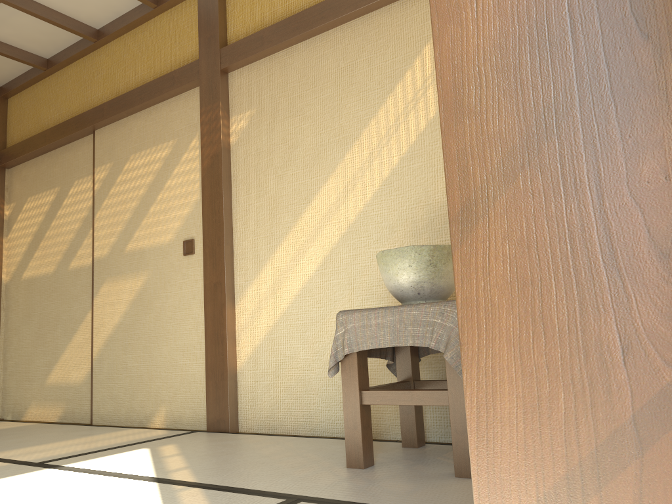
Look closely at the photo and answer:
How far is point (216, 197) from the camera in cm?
359

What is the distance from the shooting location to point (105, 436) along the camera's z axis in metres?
3.48

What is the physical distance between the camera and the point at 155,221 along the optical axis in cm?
403

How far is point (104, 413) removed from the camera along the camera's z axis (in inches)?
163

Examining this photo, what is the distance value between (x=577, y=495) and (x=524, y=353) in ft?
0.33

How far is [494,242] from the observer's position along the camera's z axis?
1.46 feet

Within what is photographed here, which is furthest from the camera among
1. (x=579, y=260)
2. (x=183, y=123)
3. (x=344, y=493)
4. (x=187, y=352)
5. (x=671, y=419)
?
(x=183, y=123)

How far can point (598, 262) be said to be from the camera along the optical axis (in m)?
0.40

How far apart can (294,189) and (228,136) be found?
67cm

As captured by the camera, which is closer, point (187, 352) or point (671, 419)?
point (671, 419)

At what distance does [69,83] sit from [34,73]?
0.47m

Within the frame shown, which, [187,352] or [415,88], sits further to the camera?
[187,352]

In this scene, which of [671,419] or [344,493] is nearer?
[671,419]

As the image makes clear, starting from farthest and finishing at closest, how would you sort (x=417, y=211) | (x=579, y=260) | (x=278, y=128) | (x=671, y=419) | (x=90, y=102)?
1. (x=90, y=102)
2. (x=278, y=128)
3. (x=417, y=211)
4. (x=579, y=260)
5. (x=671, y=419)

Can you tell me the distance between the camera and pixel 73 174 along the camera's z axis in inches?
186

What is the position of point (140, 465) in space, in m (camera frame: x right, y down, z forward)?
(-0.84, 0.91, 2.48)

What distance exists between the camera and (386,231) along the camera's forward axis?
2954mm

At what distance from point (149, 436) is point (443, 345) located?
2.10m

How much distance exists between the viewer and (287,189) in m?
3.36

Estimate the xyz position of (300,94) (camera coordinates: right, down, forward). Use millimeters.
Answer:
(-207, -911, 3375)

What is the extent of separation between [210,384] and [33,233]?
8.49ft

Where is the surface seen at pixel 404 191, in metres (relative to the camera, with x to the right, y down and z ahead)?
(0.34, -0.30, 2.92)

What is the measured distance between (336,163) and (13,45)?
10.7 feet
